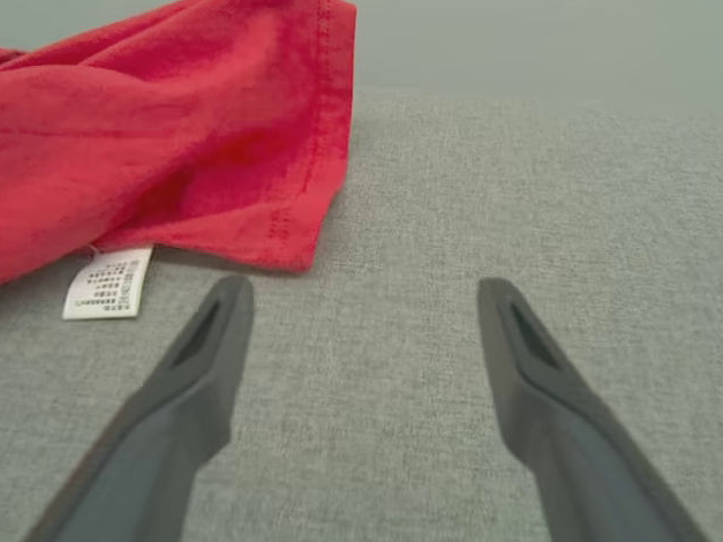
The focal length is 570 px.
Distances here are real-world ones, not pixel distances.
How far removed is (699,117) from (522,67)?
33.0 centimetres

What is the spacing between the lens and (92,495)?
65mm

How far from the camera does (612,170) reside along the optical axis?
26.7 centimetres

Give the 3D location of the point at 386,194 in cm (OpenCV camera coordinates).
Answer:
(1.1, -3.3, 24.5)

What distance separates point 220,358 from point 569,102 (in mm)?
293

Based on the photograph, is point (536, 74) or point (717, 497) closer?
point (717, 497)

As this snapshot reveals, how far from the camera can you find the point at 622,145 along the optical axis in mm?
284

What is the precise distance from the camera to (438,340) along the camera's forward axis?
0.616 feet

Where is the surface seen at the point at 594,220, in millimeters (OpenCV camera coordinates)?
(96, -21, 236)

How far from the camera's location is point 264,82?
0.742 feet

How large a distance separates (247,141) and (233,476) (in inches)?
5.03

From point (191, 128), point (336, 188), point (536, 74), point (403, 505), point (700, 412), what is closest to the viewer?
point (403, 505)

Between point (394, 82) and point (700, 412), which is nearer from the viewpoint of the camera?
point (700, 412)

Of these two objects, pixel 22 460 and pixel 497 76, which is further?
pixel 497 76

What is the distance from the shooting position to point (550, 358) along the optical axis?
8.9 centimetres

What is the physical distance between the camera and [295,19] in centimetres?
24.1

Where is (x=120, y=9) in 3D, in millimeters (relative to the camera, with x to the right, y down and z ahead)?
(-264, -286, 599)

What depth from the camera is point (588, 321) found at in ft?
0.643

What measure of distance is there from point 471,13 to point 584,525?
1.958 feet

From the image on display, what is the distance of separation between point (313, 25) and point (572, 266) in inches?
5.81

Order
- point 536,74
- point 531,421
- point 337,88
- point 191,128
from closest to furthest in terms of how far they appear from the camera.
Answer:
point 531,421 < point 191,128 < point 337,88 < point 536,74

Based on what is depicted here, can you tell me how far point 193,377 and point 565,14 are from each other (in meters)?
0.609

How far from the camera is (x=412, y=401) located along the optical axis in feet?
0.564
